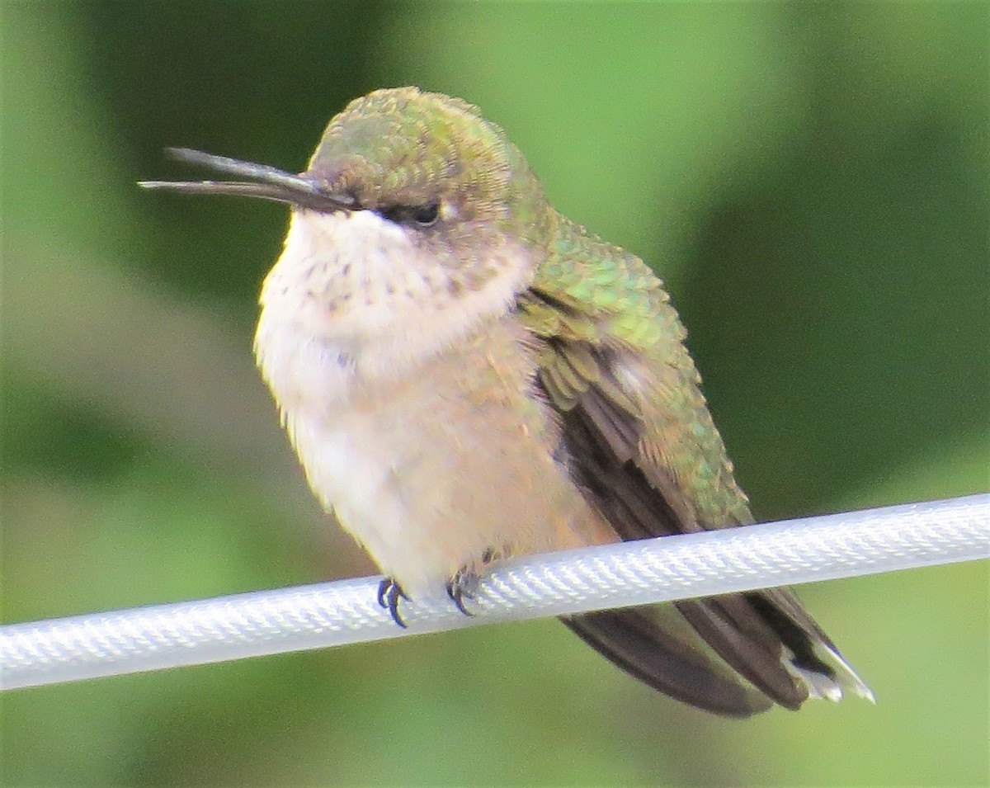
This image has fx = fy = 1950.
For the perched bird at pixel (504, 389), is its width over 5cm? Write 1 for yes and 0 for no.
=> 0
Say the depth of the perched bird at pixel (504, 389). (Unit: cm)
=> 15.7cm
